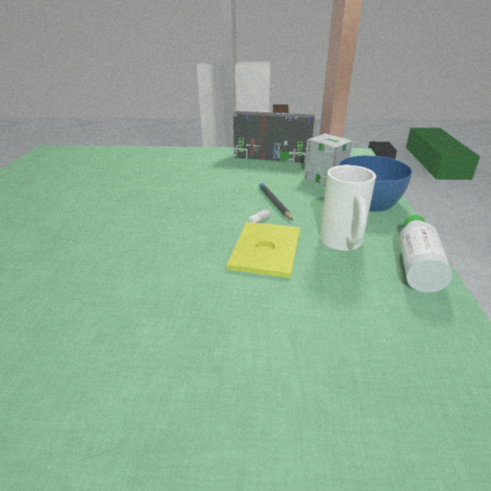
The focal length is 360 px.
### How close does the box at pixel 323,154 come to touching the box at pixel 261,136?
48 mm.

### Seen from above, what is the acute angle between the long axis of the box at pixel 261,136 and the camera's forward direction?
76 deg.

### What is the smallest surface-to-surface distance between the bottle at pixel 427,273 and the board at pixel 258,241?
144 mm.

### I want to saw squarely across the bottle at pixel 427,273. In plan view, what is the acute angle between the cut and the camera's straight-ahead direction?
76 deg.

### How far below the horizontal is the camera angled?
33 deg.

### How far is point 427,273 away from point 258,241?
232 mm.

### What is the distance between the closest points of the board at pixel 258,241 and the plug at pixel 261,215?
5 mm.

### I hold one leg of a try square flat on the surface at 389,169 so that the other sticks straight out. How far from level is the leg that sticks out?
7 deg.

